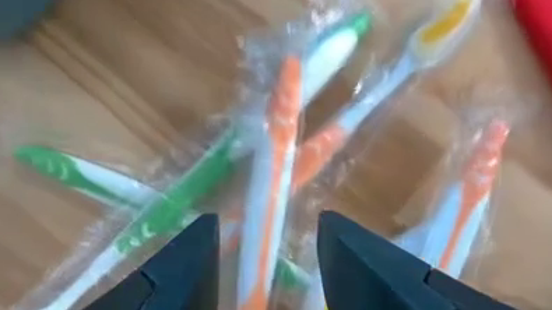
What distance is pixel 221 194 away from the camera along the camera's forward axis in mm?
170

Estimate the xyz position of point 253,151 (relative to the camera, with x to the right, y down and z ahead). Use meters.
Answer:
(-0.008, -0.001, 0.164)

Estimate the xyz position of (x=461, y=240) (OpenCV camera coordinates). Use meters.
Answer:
(0.067, 0.031, 0.173)

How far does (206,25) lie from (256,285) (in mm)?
95

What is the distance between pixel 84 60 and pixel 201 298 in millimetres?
120

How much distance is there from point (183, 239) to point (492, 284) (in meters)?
0.148

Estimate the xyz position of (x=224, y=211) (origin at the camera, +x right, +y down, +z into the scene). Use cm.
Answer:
(-2.0, 2.1, 17.0)

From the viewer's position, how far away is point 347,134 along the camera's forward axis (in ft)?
0.570

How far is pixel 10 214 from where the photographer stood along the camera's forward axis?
16.5 cm

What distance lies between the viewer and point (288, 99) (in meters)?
0.160

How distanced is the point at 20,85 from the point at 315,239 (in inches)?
4.95

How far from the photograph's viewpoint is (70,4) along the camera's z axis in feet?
0.521

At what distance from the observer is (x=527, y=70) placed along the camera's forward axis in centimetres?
17.8

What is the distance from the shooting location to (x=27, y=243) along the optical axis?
166 millimetres

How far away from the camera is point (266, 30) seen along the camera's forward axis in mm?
167

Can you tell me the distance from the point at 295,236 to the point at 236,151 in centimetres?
4.0

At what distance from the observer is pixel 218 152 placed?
16.8cm

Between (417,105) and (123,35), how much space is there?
0.369 feet
